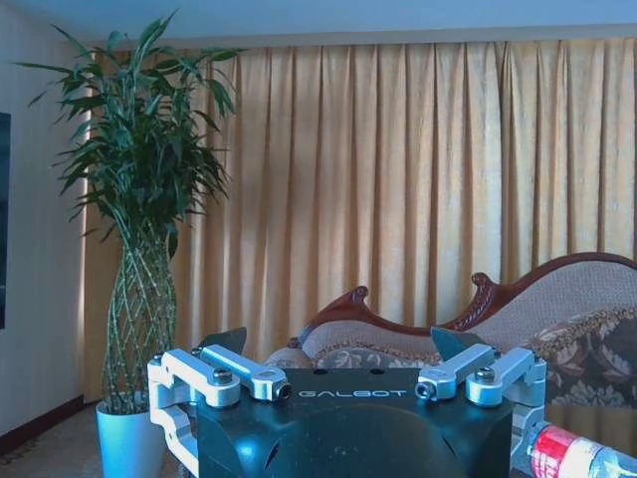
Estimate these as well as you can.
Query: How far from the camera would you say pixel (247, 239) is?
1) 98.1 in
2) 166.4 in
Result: 1
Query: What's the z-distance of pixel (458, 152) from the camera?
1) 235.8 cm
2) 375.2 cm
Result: 1
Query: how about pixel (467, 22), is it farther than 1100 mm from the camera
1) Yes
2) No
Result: 1
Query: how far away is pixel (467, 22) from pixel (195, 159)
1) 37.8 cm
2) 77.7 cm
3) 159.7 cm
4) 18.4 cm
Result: 3
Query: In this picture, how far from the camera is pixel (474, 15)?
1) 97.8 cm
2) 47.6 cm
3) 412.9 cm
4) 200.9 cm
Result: 4
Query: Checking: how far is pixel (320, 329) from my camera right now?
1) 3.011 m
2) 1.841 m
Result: 2
